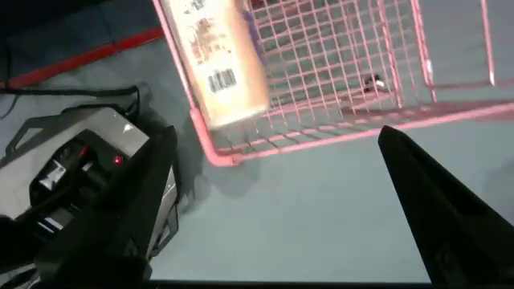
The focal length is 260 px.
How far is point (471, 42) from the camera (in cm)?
97.4
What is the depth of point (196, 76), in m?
0.286
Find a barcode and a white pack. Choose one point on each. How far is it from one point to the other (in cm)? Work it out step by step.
Barcode: at (221, 81), depth: about 28.1 cm
White pack: at (215, 48), depth: about 27.5 cm
Difference across the image: about 3.4 cm
Depth difference = 28.1 - 27.5 = 0.6 cm
Straight-line distance = sqrt(difference across the image^2 + depth difference^2) = sqrt(3.4^2 + 0.6^2) = 3.5 cm
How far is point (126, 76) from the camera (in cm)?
98.6
